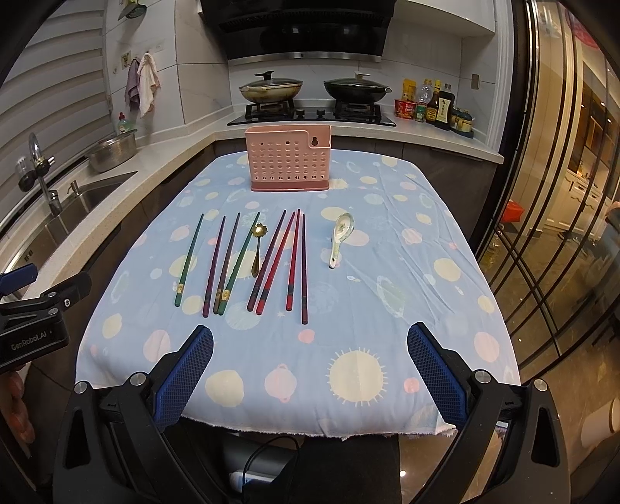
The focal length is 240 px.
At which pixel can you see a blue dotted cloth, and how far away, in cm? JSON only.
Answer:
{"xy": [348, 310], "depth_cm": 31.0}

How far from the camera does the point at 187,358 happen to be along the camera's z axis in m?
0.084

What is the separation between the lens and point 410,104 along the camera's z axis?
104.5 cm

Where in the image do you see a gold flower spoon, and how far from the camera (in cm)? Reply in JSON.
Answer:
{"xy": [255, 266], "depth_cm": 36.7}

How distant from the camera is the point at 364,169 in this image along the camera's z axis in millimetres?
646

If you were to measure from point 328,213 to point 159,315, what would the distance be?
1.175 ft

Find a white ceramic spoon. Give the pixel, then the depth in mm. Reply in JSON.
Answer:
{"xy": [340, 239], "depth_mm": 414}

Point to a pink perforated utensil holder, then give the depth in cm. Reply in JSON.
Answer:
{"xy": [288, 161], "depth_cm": 49.7}

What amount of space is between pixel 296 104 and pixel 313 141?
0.992m

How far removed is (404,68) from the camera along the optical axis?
1019mm

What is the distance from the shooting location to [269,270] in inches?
14.27

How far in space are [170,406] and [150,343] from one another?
263 mm

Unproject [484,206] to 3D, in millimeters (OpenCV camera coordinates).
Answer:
(909, -284, 1001)

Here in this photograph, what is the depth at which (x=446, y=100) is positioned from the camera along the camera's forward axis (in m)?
0.896

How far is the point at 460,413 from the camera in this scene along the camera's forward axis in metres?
0.057

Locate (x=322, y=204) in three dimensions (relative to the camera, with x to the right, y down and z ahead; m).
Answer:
(0.023, -0.118, 0.499)

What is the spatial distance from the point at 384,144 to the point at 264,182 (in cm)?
60.4

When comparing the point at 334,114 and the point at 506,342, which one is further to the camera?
the point at 334,114

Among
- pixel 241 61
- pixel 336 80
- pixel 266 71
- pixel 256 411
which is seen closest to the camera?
pixel 256 411

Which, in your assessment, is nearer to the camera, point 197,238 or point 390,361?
point 390,361

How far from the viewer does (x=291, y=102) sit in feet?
3.648
